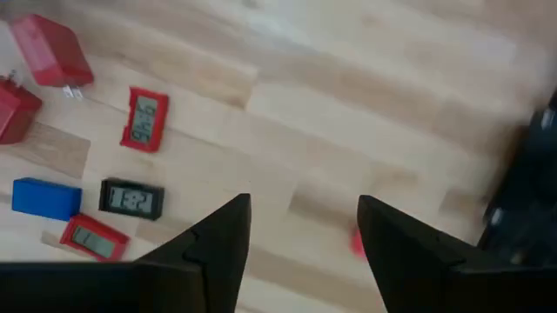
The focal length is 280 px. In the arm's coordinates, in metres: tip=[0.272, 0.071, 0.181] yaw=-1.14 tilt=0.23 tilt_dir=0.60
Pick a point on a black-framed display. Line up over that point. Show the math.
Black-framed display: at (130, 198)
Going straight down, the gripper lands at: (296, 150)
Offset right in the picture ≈ -0.174 m
Offset up in the picture ≈ -0.050 m
Picture right, in the arm's axes = (cos(yaw), sin(yaw)) = (cos(-1.14), sin(-1.14)) = (0.418, -0.909)
Picture up, in the arm's axes = (-sin(yaw), cos(yaw)) = (0.909, 0.418)
Move = offset right * picture right + offset up * picture up = -0.174 * (0.418, -0.909) + (-0.050) * (0.909, 0.418) = (-0.118, 0.137) m
Target = tip + move = (0.272, 0.071) + (-0.118, 0.137) = (0.154, 0.208) m
Distance to move = sqrt((-0.118)^2 + 0.137^2) = 0.181 m
Lined up already (within 0.02 m)? 0.181 >= 0.02, so no
